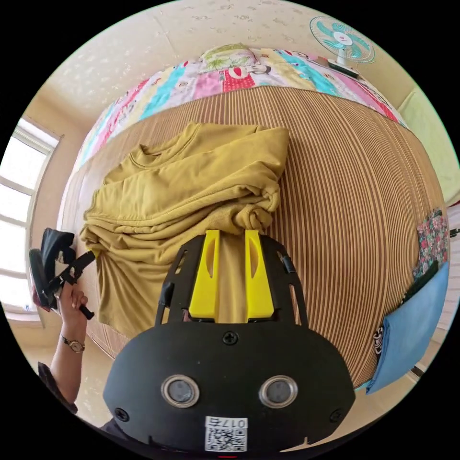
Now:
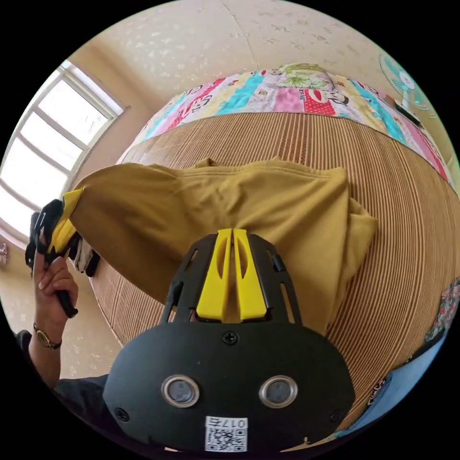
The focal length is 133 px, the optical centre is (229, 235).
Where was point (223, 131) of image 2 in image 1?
[146, 134]
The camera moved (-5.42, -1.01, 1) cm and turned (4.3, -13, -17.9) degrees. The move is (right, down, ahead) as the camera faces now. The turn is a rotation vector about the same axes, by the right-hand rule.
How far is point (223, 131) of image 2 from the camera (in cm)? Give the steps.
Same point in image 1: (146, 134)
Lens distortion: too large to triangulate
Depth ≈ 32.1 cm
